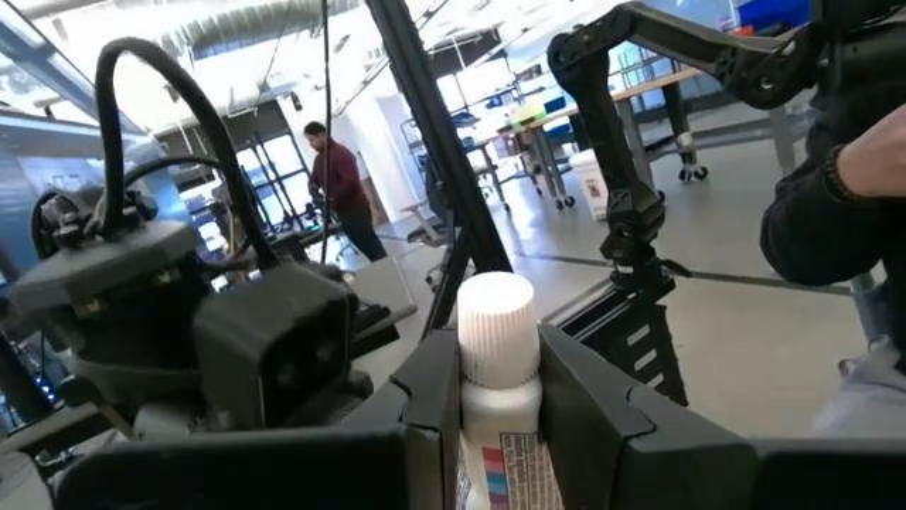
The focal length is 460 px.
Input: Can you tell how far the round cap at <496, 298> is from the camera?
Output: 9.5 cm from the camera.
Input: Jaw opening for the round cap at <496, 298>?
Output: Best guess: 1.6 cm.
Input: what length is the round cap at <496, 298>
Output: close to 2.5 cm
